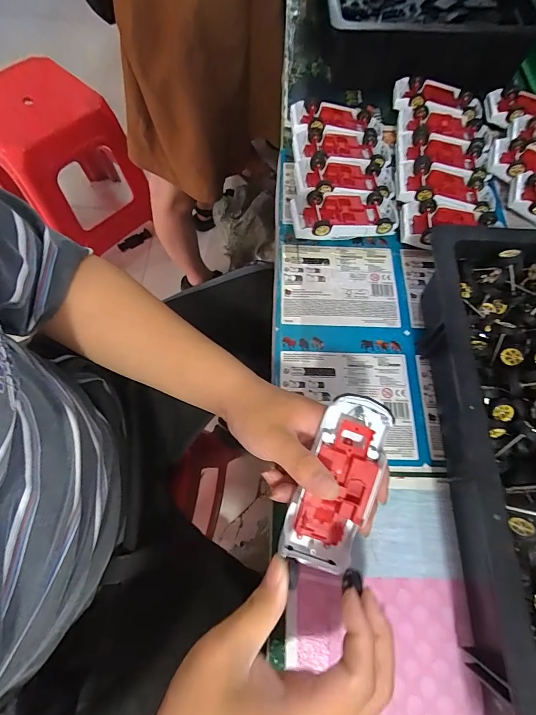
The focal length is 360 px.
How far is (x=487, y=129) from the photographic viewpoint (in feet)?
1.598

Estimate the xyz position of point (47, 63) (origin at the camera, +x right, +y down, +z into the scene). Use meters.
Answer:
(-0.536, -0.717, 0.871)

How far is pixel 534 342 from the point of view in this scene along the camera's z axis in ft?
1.080

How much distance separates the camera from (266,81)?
0.610 metres

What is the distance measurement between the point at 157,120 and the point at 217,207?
0.525 meters

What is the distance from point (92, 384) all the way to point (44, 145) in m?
0.829

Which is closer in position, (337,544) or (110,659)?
(337,544)

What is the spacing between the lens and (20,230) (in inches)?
11.84

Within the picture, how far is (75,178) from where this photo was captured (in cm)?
134.0

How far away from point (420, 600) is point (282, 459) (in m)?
0.178

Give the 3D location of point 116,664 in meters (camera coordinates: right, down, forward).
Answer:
(-0.140, 0.283, 0.349)

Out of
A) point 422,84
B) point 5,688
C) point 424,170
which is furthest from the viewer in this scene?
point 422,84

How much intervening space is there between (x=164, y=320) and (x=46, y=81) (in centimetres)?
92.2

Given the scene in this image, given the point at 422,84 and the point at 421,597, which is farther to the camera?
the point at 422,84

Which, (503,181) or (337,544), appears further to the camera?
(503,181)

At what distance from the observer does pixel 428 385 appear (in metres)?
0.371

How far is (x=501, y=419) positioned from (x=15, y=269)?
417mm

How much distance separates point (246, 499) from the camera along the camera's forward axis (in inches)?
39.72

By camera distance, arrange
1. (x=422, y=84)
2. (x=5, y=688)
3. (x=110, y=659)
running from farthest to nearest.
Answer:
(x=422, y=84)
(x=110, y=659)
(x=5, y=688)

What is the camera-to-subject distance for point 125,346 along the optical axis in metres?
0.343

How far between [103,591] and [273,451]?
24.8 cm

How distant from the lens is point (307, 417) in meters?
0.291

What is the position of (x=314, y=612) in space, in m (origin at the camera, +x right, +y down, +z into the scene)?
(0.038, 0.207, 0.299)
